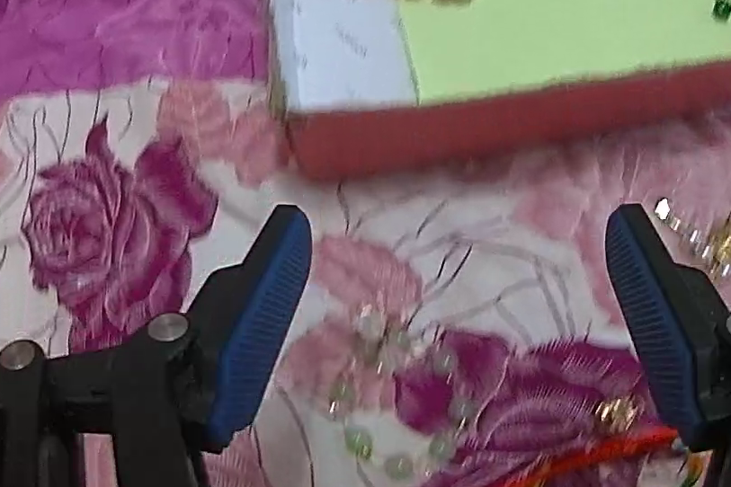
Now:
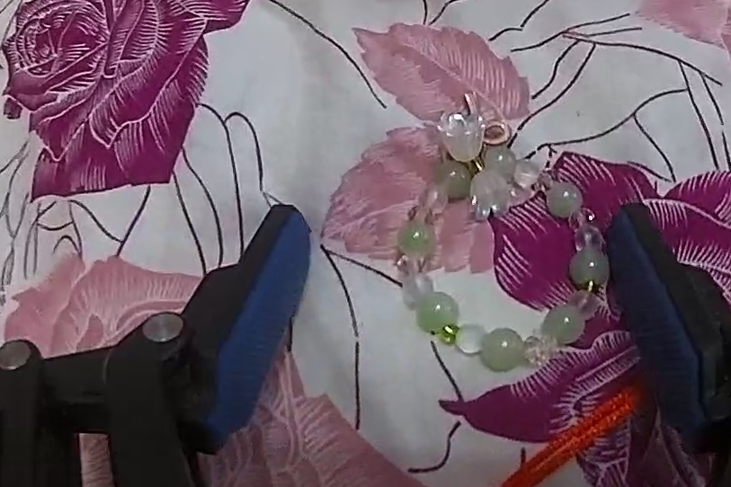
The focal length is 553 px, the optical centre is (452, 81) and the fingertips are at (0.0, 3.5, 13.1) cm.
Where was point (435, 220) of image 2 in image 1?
[354, 378]
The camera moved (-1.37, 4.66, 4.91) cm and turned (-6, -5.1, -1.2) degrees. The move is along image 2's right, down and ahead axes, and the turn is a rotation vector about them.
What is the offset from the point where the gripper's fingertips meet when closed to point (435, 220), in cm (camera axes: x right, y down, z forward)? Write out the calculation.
In image 1: (354, 378)
Lens distortion: too large to triangulate
Estimated depth ≈ 10.9 cm
Right of the camera = (x − centre x) × depth ÷ focal length = (435 − 452) × 10.9 ÷ 553 = -0.3 cm
Down from the camera = (y − centre y) × depth ÷ focal length = (220 − 81) × 10.9 ÷ 553 = 2.7 cm
Offset = (right, down, depth) − fingertips = (-0.3, 2.7, 10.9) − (0.0, 3.5, 13.1) = (-0.3, -0.8, -2.2) cm
Would closing now pinch that exact spot? maybe
